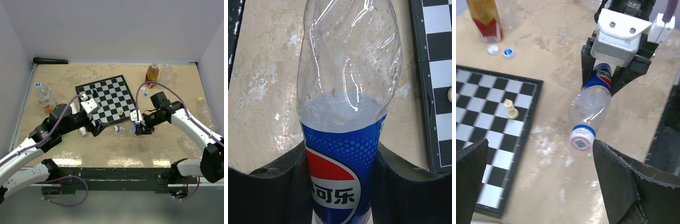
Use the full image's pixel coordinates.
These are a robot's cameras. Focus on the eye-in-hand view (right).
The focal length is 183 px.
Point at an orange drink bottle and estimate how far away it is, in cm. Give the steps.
Location: (485, 19)
Endpoints: (474, 23), (499, 16)
Span in the image = √((499 − 474)² + (23 − 16)²) = 26 px
True span ≈ 7.1 cm
Depth = focal length × true span ÷ span in the image = 183 × 7.1 ÷ 26 = 50.0 cm
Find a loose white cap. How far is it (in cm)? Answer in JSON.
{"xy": [493, 49], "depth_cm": 53.0}
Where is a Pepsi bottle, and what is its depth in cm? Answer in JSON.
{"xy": [591, 103], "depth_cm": 25.5}
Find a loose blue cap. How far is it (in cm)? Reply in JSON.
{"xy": [507, 52], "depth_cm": 51.7}
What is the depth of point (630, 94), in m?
0.470
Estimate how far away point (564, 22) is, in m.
0.597
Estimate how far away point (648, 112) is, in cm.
44.6
